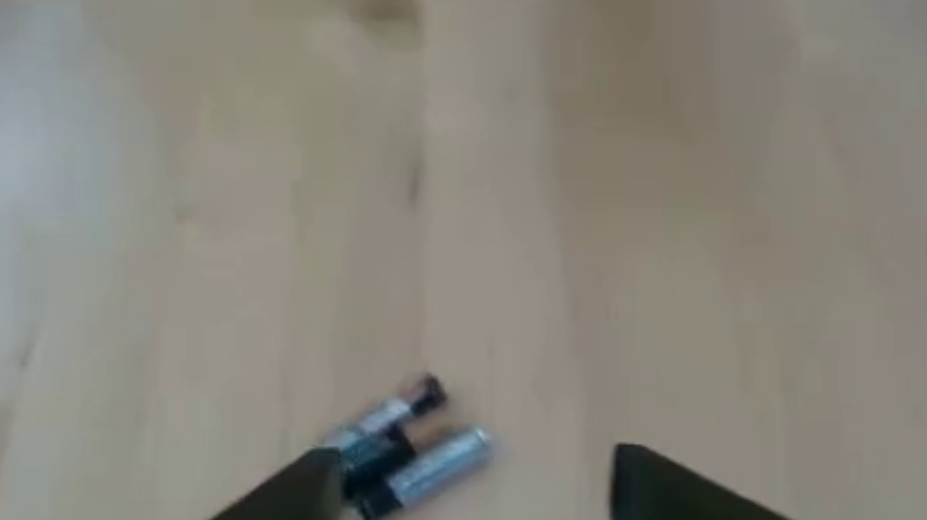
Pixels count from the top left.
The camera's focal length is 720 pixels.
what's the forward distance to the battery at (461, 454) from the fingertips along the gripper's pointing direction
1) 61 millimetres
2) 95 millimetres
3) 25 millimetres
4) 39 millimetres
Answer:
2)
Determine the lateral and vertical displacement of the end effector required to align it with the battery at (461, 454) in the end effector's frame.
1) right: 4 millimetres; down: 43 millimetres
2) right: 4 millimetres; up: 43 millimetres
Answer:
1)
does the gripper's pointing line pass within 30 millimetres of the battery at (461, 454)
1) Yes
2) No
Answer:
2)
